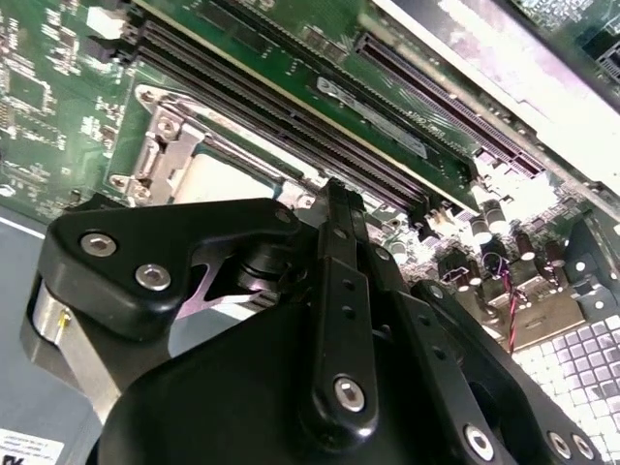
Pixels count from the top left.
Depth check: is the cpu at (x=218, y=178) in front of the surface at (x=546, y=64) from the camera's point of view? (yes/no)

No

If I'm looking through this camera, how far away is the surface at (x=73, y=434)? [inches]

Roughly 7.0 in from the viewpoint.

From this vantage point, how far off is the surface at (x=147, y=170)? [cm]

It's 17.7 cm away.

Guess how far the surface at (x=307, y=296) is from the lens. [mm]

I'd estimate 94 mm.

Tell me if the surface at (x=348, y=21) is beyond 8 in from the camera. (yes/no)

No

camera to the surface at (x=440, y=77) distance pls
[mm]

It's 68 mm away.

